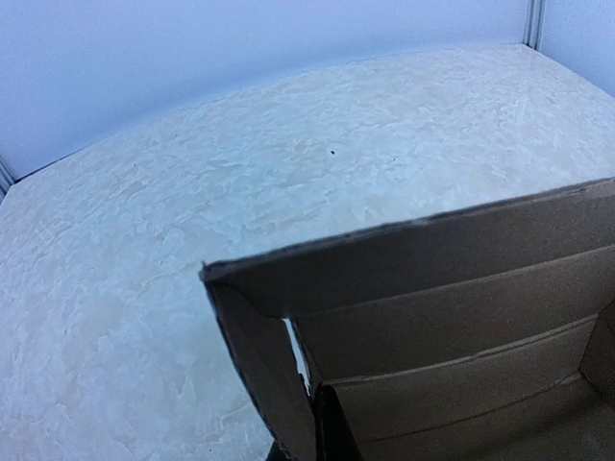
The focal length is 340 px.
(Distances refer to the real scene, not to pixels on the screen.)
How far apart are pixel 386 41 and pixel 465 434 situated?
612 mm

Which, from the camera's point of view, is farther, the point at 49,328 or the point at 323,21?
the point at 323,21

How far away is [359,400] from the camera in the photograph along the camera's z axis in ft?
0.513

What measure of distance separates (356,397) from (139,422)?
0.155 metres

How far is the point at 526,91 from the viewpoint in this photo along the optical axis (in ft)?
1.344

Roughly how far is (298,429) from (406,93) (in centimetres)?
45.0

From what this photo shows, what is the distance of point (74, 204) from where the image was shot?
0.381 metres

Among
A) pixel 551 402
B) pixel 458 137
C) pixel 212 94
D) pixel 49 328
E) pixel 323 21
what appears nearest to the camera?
pixel 551 402

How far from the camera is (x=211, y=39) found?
47.0 cm

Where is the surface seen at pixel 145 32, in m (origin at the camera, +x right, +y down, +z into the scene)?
(-0.255, -0.311, 0.425)

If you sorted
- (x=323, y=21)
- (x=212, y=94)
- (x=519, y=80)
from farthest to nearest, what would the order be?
(x=212, y=94), (x=323, y=21), (x=519, y=80)

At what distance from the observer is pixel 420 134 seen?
14.14 inches

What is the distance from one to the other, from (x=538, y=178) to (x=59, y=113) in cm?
71.1

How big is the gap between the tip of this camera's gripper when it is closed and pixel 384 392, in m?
0.078

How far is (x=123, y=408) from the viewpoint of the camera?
19.8 centimetres

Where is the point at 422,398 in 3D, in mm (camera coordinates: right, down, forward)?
(61, 89, 159)

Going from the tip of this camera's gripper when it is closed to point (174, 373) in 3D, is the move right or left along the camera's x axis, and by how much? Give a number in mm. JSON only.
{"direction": "left", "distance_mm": 97}

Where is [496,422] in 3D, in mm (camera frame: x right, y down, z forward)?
(110, 112, 156)

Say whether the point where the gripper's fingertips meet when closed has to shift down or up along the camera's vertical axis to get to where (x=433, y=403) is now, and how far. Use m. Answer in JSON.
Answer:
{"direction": "down", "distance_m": 0.044}

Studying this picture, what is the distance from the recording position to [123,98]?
49.0cm

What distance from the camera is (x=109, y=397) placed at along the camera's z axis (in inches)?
8.06

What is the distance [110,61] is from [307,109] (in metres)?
0.336

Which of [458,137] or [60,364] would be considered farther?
[458,137]

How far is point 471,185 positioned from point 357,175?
4.37 inches

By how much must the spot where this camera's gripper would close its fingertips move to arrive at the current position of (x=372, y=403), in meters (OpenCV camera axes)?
(0.032, 0.038, 0.063)

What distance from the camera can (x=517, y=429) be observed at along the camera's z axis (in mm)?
150

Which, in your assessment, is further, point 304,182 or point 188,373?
point 304,182
